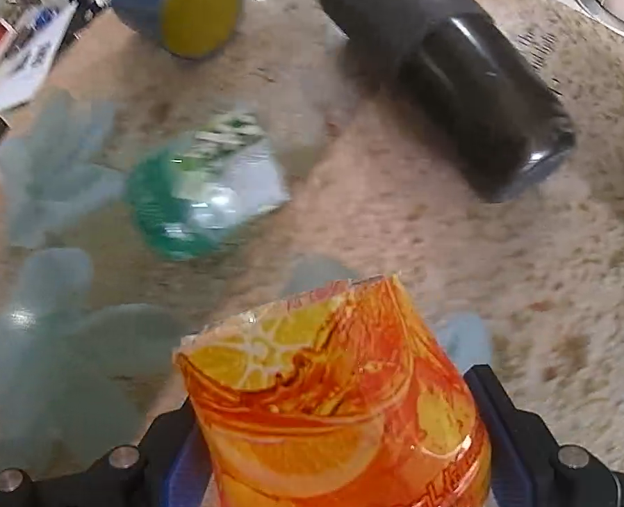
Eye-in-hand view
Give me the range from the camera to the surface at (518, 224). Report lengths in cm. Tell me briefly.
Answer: The camera is 27.0 cm from the surface at (518, 224).
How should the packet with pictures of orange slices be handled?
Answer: Hold it gently but firmly so that it doesn't tear or burst.
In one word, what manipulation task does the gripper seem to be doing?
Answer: Grasping
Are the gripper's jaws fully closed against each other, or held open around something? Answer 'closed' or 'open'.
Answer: Open
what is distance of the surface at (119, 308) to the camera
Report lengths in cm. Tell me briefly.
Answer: Roughly 31.5 cm.
